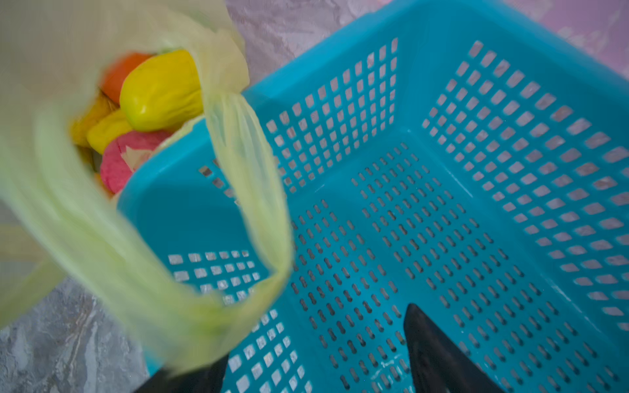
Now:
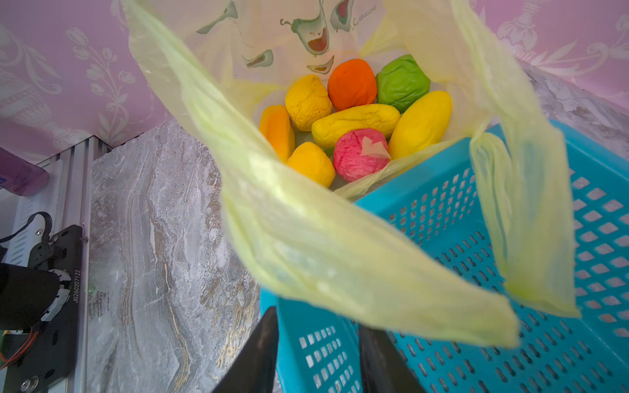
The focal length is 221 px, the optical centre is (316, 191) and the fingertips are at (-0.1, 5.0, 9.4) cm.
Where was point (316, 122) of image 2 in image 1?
[90, 132]
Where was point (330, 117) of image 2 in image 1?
[104, 121]
